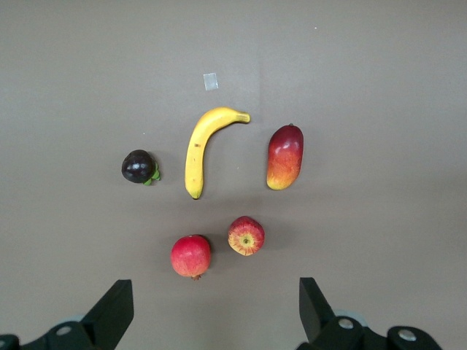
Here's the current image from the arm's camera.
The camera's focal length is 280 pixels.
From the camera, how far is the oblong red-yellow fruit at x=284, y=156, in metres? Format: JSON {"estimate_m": 0.497}
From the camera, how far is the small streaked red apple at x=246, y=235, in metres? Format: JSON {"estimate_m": 0.519}
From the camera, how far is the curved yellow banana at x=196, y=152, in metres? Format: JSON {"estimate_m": 0.520}
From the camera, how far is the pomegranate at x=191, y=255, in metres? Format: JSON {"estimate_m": 0.523}
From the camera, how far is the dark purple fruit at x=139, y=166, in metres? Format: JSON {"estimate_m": 0.509}
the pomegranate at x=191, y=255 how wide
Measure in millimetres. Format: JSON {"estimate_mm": 77}
